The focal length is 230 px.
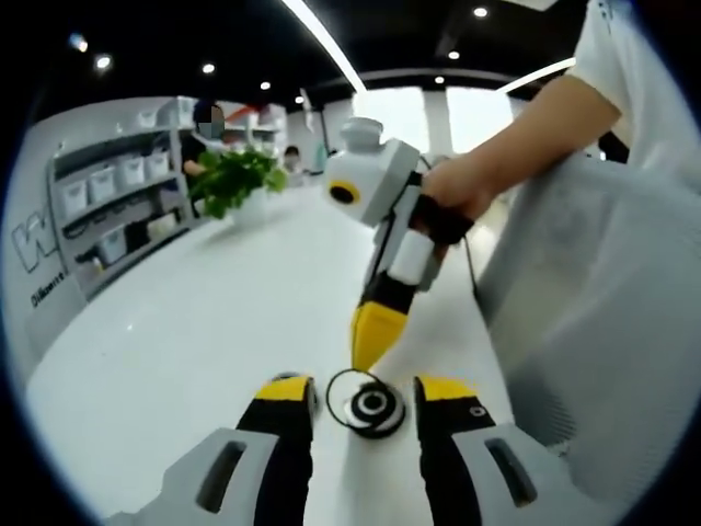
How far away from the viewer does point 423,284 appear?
0.166 m

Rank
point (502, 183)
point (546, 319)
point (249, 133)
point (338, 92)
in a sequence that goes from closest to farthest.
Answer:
1. point (546, 319)
2. point (502, 183)
3. point (249, 133)
4. point (338, 92)

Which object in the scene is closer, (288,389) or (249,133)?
(288,389)

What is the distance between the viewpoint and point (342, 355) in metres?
0.207

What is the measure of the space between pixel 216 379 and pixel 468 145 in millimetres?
5574

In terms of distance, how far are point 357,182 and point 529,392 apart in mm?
222

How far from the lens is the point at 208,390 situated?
171 millimetres

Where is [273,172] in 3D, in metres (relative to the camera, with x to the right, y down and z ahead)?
(-0.287, -0.326, 0.704)

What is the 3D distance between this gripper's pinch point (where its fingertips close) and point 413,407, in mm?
67

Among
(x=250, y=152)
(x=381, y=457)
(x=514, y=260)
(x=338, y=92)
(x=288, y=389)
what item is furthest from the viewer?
(x=338, y=92)

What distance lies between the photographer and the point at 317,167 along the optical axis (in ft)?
6.347

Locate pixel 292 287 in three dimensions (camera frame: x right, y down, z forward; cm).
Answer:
(-9.5, 2.7, 33.2)

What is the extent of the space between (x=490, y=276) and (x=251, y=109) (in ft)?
14.214

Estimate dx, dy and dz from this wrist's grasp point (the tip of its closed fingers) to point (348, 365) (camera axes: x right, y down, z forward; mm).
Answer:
(-12, 27, 79)

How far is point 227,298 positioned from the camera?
0.329m

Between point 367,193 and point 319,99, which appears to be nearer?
point 367,193

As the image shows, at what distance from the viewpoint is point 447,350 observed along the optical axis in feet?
0.629

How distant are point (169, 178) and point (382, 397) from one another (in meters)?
2.445

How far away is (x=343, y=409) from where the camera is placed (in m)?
0.155

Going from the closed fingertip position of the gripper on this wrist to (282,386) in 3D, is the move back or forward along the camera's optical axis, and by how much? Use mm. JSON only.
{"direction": "back", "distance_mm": 20}

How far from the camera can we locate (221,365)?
7.96 inches

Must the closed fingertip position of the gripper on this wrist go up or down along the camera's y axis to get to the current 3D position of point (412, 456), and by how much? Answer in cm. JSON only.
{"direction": "down", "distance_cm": 6.4}

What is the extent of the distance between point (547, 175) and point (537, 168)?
0.078 ft

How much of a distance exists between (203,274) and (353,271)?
1.146ft

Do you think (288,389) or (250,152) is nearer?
(288,389)

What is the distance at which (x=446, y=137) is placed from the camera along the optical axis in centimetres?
426.4

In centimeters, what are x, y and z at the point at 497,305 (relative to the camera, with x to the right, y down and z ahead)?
(15.5, 4.0, 22.4)
